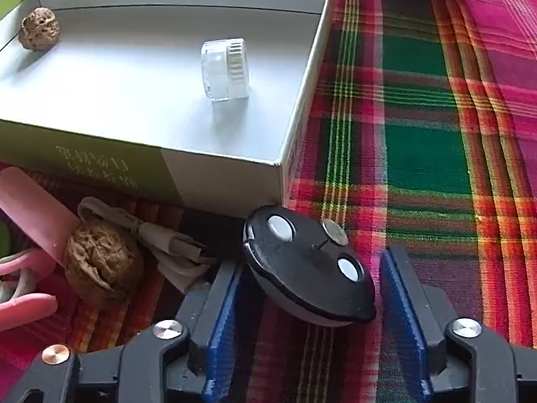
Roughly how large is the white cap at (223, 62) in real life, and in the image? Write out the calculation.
Physical size ≈ 2.6 cm
Edge pixels: (221, 40), (227, 99)
Size in pixels = sqrt((227 - 221)^2 + (99 - 40)^2) = 59 px
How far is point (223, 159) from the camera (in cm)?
10.9
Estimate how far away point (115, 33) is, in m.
0.213
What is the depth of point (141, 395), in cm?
5.2
